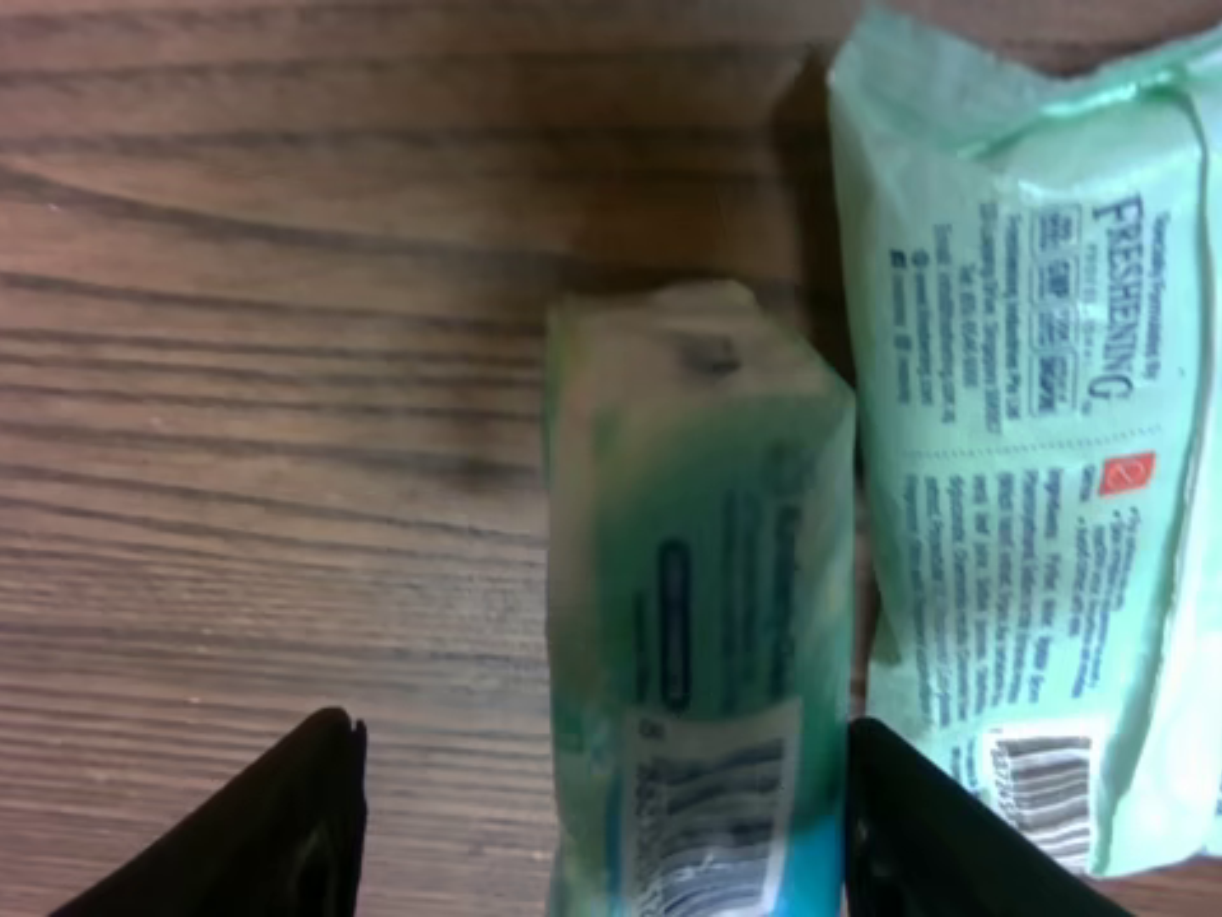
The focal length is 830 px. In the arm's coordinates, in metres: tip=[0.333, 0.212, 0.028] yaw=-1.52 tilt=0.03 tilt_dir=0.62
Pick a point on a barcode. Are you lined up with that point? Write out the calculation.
Barcode: pixel (714, 778)
Where the gripper would land: (622, 757)
Offset right in the image ≈ 0.009 m
Offset up in the image ≈ 0.012 m (as if seen from straight overhead; perspective puts the point's pixel below the landing spot)
Image right, in the arm's axes = (cos(yaw), sin(yaw)) = (cos(-1.52), sin(-1.52)) = (0.051, -0.999)
Image up, in the arm's axes = (-sin(yaw), cos(yaw)) = (0.999, 0.051)
Move = offset right · image right + offset up · image up = 0.009 · (0.051, -0.999) + 0.012 · (0.999, 0.051) = (0.012, -0.008) m
New position = tip + move = (0.333, 0.212) + (0.012, -0.008) = (0.345, 0.204) m
Length of the move = √(0.012² + (-0.008)²) = 0.014 m
Lined up (within 0.02 m)? 0.014 < 0.02, so yes
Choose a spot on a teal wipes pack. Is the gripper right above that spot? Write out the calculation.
Teal wipes pack: pixel (1144, 230)
Where the gripper would land: (622, 757)
Offset right in the image ≈ 0.047 m
Offset up in the image ≈ 0.060 m
Image right, in the arm's axes = (cos(yaw), sin(yaw)) = (cos(-1.52), sin(-1.52)) = (0.051, -0.999)
Image up, in the arm's axes = (-sin(yaw), cos(yaw)) = (0.999, 0.051)
Move = offset right · image right + offset up · image up = 0.047 · (0.051, -0.999) + 0.060 · (0.999, 0.051) = (0.062, -0.044) m
New position = tip + move = (0.333, 0.212) + (0.062, -0.044) = (0.395, 0.168) m
Length of the move = √(0.062² + (-0.044)²) = 0.076 m
Lined up (within 0.02 m)? 0.076 ≥ 0.02, so no
